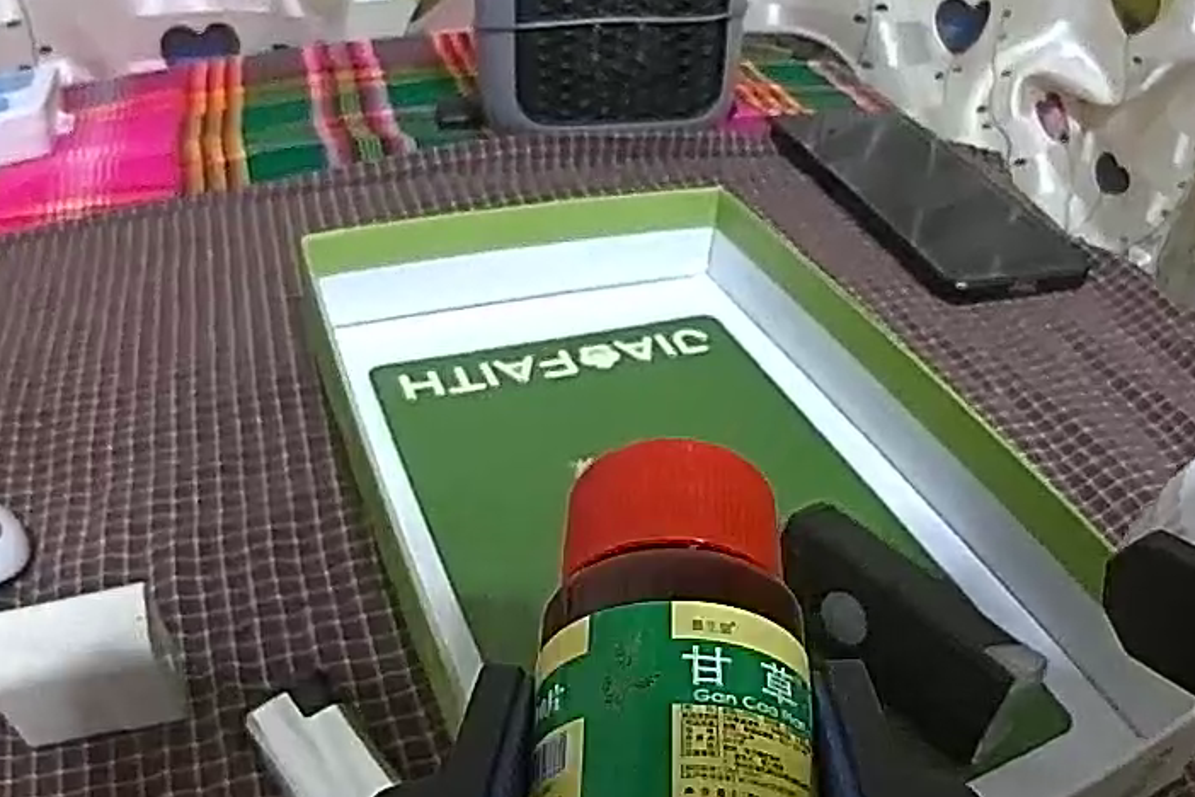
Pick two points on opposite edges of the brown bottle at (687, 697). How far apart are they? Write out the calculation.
Real size ≈ 2.7 cm
Opposite edges: (537, 697), (811, 697)
Size in pixels = 811 - 537 = 274 px
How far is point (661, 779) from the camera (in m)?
0.090
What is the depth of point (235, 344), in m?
0.317
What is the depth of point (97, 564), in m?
0.236
